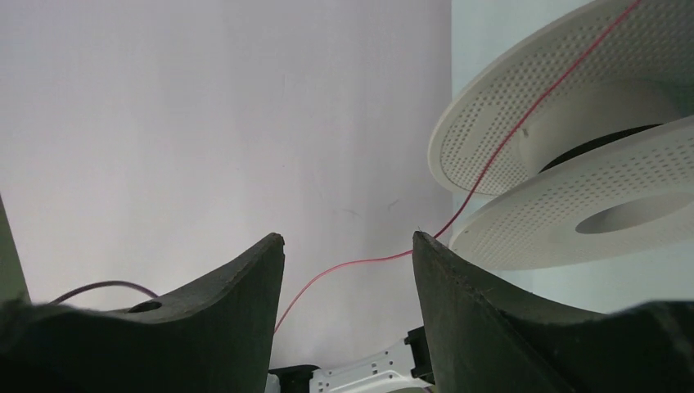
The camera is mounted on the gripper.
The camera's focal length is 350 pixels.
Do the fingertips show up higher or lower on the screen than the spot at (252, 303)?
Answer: Higher.
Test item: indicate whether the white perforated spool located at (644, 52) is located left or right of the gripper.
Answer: Right.
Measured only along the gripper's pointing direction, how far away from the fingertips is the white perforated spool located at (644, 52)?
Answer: About 7.6cm.
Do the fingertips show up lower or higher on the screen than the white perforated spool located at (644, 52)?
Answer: Lower.
